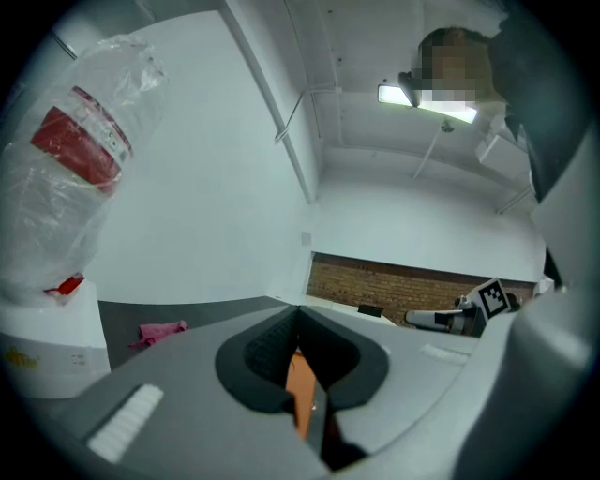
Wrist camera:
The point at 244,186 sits 0.78 meters from the camera.
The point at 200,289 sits 0.59 meters from the camera.
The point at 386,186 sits 1.95 meters from the camera.
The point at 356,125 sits 1.59 meters from the camera.
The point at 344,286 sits 1.85 meters from the camera.
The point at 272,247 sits 1.22 meters from the camera.
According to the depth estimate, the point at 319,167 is 2.08 meters from the camera.
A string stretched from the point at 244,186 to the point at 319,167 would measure 1.68 meters.
